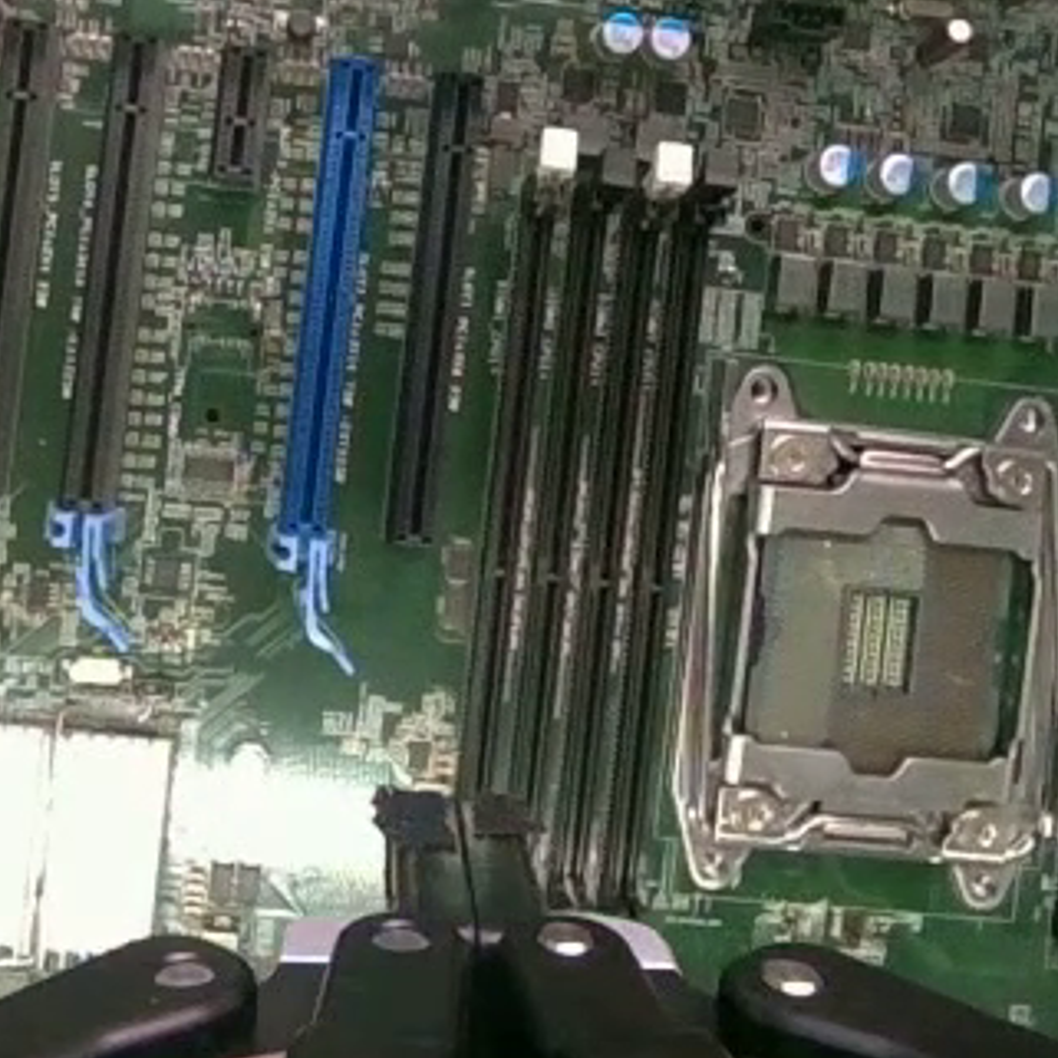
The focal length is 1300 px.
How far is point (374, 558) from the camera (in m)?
0.252
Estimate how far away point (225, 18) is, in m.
0.252
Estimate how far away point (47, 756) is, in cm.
24.4
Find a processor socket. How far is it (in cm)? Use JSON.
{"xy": [871, 647], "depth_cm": 25.6}
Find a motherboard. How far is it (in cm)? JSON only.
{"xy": [314, 304], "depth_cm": 24.9}
